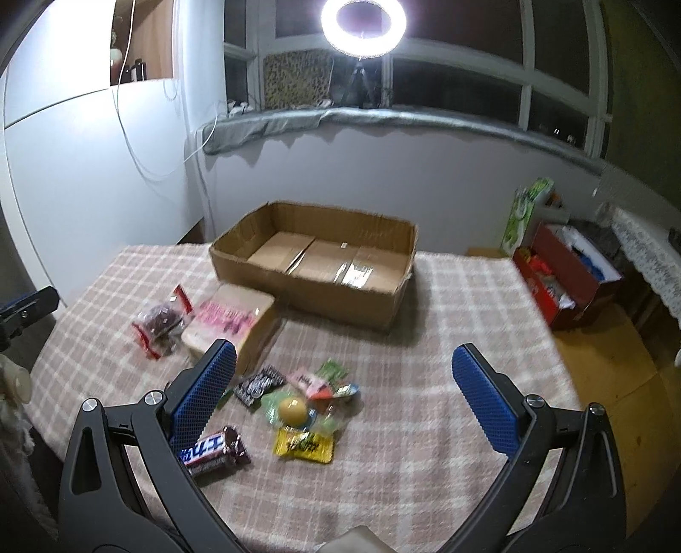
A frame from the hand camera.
Q1. Compare the yellow packet at x=304, y=444 with the green carton at x=527, y=213: which one is closer to the camera? Return JSON.
A1. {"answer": "yellow packet"}

Q2. Camera-to-yellow ball at x=292, y=410 range in m? Return JSON.
A2. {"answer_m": 0.202}

Q3. What depth does the camera see the point at x=238, y=460 at in m? Return JSON.
A3. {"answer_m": 0.169}

Q4. i need the depth for the open cardboard box at x=384, y=300
Measure in m. Return JSON.
A4. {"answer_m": 0.258}

Q5. what depth is the black packet at x=260, y=384 at
Measure in m. Return JSON.
A5. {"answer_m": 0.227}

Q6. depth check: the point at x=447, y=366 beyond the checked tablecloth at x=447, y=323? Return JSON.
A6. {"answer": false}

Q7. Camera distance of the point at x=323, y=221 in m? Return JSON.
A7. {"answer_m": 0.427}

Q8. Depth reading at the point at x=391, y=241 in m? Return JSON.
A8. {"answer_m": 0.401}

